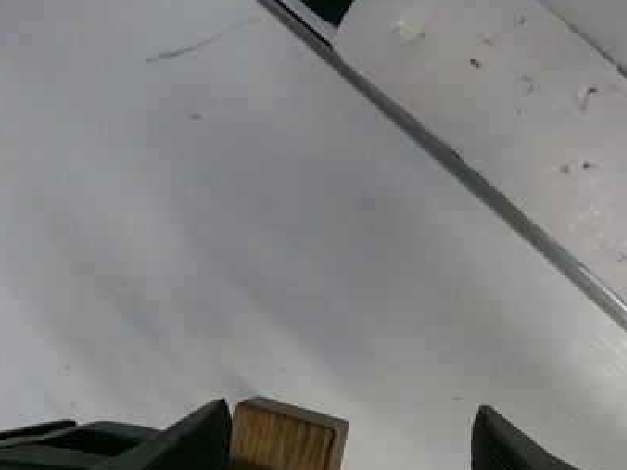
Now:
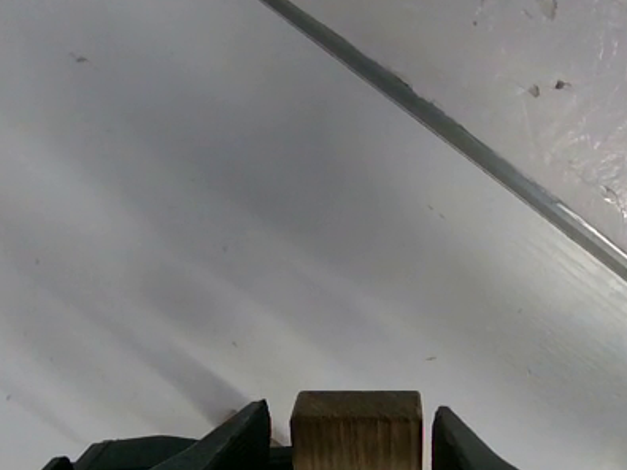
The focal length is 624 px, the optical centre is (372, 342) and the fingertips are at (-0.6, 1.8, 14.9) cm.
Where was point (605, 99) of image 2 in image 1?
[624, 180]
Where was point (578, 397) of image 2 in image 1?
[588, 448]
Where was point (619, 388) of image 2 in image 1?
[626, 442]
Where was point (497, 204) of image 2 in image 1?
[527, 263]
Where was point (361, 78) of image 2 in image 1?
[422, 149]
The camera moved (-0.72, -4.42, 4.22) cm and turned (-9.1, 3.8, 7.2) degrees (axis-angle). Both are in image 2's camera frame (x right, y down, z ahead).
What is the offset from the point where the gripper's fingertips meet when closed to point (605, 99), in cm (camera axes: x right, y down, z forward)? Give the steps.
Same point in image 1: (624, 180)
Lens distortion: small
Without the rotation = (624, 180) rotated by (9.1, -3.8, -7.2) degrees = (561, 45)
Shift in y = 45 - 99 = -54 px
Pixels from centre = 45 - 342 = -297 px
Depth = (focal length × move down - pixels from centre × move ahead) / shift = (624 × (-4.42) - (-297) × 4.22) / (-54) = (-2758.08 - (-1253.34)) / (-54) = -1504.74 / (-54) = 27.9 cm
Right of the camera ≈ 10.6 cm
Down from the camera ≈ -11.0 cm
Offset = (right, down, depth) - fingertips = (10.6, -11.0, 27.9) - (-0.6, 1.8, 14.9) = (11.2, -12.8, 13.0) cm
Would closing now pinch that exact spot? no
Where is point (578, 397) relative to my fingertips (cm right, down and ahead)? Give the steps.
Same point in image 1: (588, 448)
Lens distortion: small
Without the rotation = (588, 448) rotated by (9.1, -3.8, -7.2) degrees = (546, 323)
Shift in y = 323 - 397 = -74 px
Pixels from centre = 323 - 342 = -19 px
Depth = (focal length × move down - pixels from centre × move ahead) / shift = (624 × (-4.42) - (-19) × 4.22) / (-74) = (-2758.08 - (-80.18)) / (-74) = -2677.9 / (-74) = 36.2 cm
Right of the camera = (x - centre x) × depth / focal length = (578 - 372) × 36.2 / 624 = 12.0 cm
Down from the camera = (y - centre y) × depth / focal length = (397 - 342) × 36.2 / 624 = 3.2 cm
Offset = (right, down, depth) - fingertips = (12.0, 3.2, 36.2) - (-0.6, 1.8, 14.9) = (12.6, 1.4, 21.3) cm
Would closing now pinch that exact spot? no
